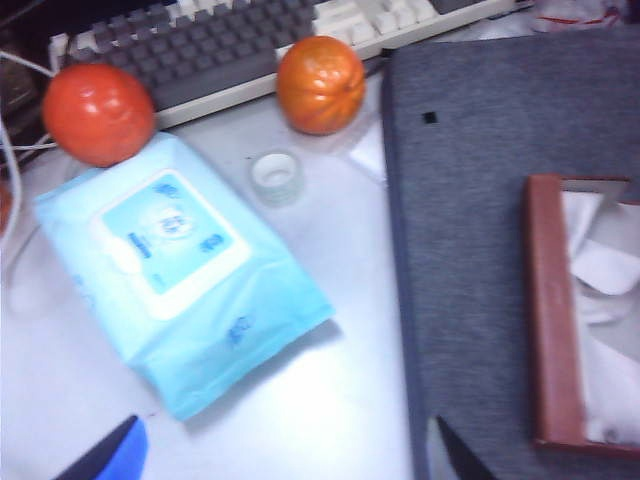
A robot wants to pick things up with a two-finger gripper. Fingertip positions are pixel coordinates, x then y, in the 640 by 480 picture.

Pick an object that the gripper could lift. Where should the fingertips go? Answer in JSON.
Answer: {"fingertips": [[271, 67], [373, 82]]}

